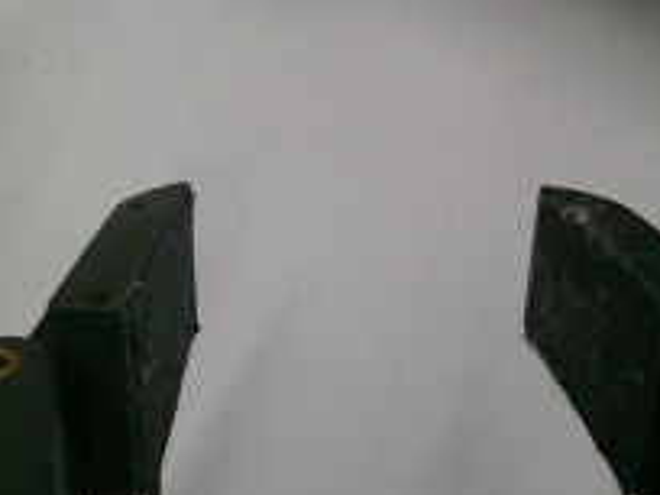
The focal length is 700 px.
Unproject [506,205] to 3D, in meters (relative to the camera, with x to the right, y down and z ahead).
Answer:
(0.058, -0.014, 0.236)

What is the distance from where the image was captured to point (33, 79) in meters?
0.201

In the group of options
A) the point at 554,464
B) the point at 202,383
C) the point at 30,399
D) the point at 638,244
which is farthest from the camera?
the point at 554,464

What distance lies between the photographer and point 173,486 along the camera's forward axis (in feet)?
0.530

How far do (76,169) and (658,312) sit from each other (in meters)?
0.160

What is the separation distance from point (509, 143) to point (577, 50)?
0.222ft

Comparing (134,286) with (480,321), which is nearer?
(134,286)

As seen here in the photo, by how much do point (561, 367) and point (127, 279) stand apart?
0.058 m

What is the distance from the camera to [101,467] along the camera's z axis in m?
0.076

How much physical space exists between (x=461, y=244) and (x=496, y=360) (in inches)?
1.50

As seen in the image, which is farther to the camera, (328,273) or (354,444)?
(328,273)

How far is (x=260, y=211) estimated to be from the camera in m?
0.205

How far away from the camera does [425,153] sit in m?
0.236

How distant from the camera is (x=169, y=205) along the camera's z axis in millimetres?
98

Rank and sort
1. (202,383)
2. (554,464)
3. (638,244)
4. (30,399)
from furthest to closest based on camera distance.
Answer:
(554,464) > (202,383) > (638,244) > (30,399)

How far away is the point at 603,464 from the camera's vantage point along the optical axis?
7.93 inches

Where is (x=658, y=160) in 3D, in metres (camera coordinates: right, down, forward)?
(0.124, -0.033, 0.271)

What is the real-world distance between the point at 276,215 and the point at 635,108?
162mm

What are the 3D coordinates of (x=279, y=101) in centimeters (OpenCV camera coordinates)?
(-1.7, -4.7, 22.6)

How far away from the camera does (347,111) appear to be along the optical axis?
23.4 cm

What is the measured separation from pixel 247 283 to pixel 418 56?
0.116m

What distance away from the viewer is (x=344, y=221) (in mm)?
212
